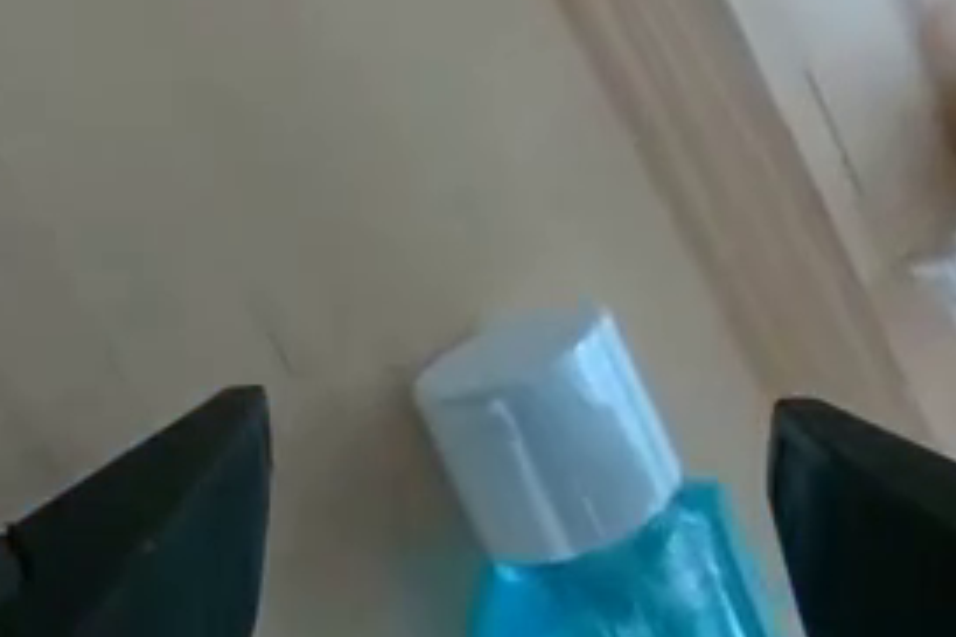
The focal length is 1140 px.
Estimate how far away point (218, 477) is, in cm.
8.7
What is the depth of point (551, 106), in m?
0.135
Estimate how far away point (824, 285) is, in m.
0.149
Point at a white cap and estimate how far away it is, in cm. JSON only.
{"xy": [537, 411], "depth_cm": 11.2}
